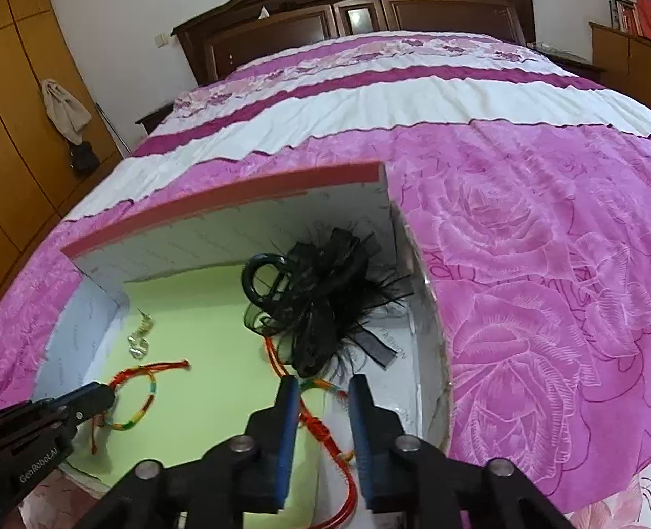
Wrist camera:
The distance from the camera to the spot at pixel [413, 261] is 5.8 inches.
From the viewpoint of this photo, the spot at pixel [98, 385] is 6.6 inches away.
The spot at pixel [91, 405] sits 5.9 inches from the camera.
